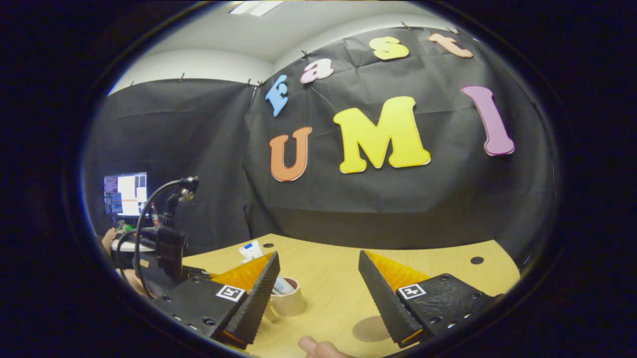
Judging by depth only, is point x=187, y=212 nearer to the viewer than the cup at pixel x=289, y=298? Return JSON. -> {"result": false}
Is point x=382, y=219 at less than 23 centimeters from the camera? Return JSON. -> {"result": false}
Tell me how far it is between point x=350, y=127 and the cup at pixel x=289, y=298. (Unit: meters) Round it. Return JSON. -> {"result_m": 0.71}
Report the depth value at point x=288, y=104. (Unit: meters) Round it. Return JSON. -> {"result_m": 0.89}
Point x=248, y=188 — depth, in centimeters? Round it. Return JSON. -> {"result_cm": 105}
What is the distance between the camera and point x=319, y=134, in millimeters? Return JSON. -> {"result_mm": 748}
